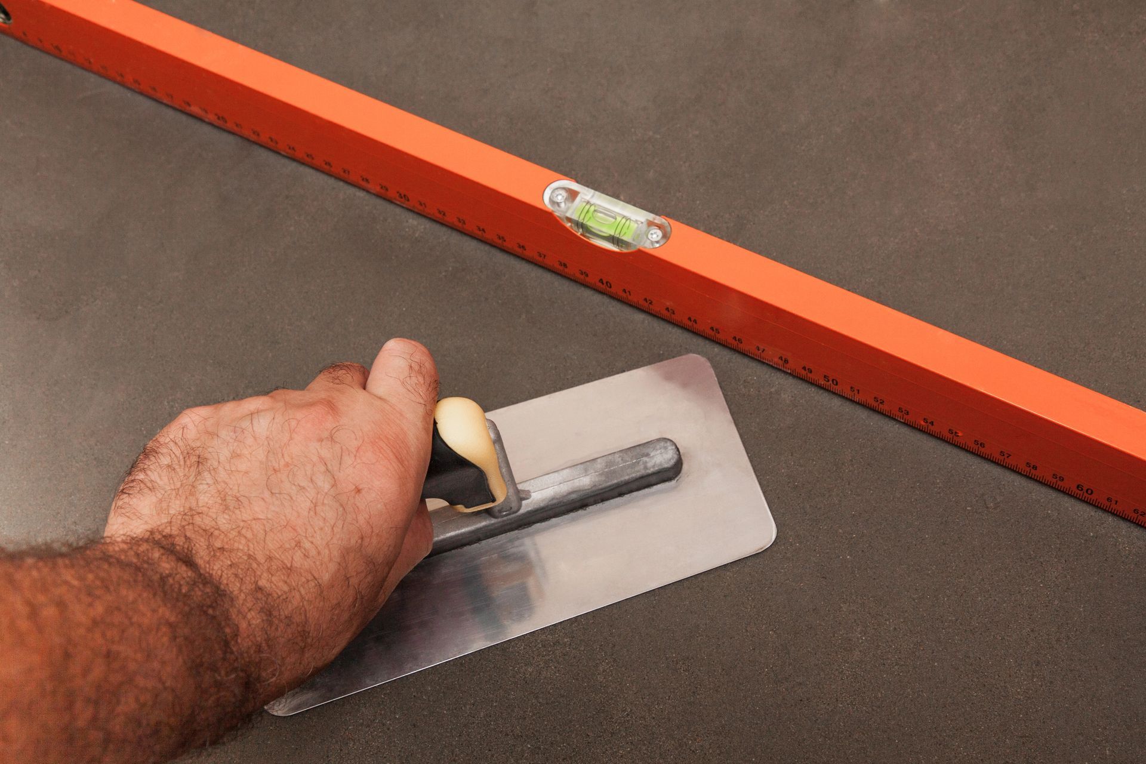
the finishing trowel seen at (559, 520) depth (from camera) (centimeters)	45.3
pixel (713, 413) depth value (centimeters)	47.1
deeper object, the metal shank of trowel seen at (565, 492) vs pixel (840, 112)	pixel (840, 112)
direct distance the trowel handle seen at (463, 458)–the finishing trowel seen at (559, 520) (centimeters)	7.3
